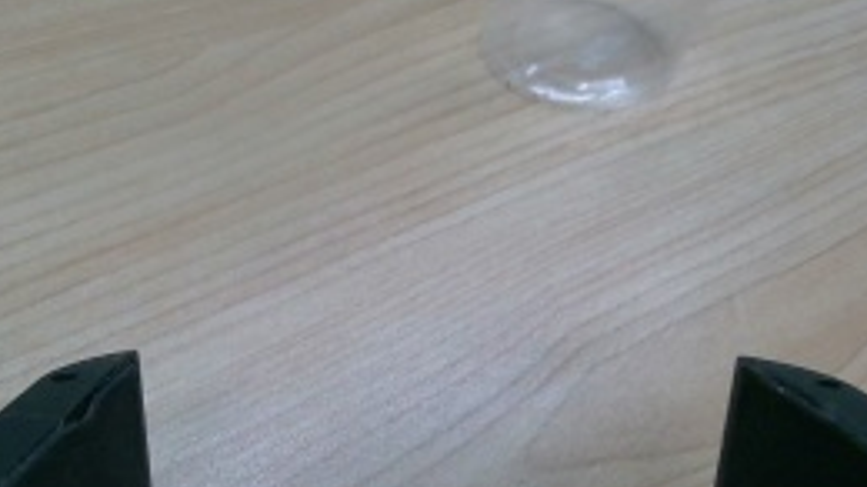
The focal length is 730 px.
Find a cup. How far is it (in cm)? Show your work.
Pixel: (595, 11)
Endpoints: (485, 30), (691, 30)
Apparent size = 691 - 485 = 206 px
Real size ≈ 4.5 cm
Depth = focal length * real size / apparent size = 730 * 4.5 / 206 = 15.9 cm
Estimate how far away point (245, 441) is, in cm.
12.3
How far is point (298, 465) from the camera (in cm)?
12.1
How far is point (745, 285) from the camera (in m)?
0.142
